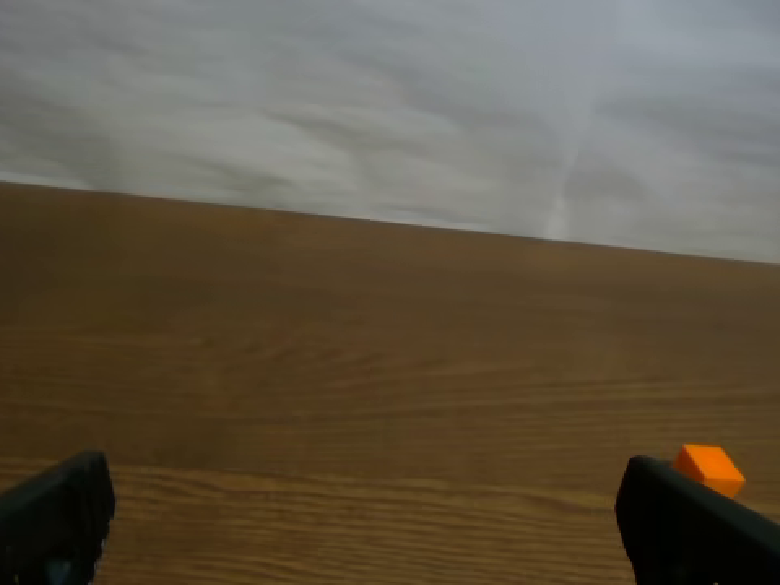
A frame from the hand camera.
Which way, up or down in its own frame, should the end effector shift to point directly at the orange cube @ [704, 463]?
In the end effector's frame, the vertical direction toward the orange cube @ [704, 463] is down.

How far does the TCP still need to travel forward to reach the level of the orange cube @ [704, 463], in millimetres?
The along-axis distance from the fingertips to the orange cube @ [704, 463] works out to 186 mm.

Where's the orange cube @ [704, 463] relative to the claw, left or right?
Horizontally, the orange cube @ [704, 463] is offset from the gripper to the right.

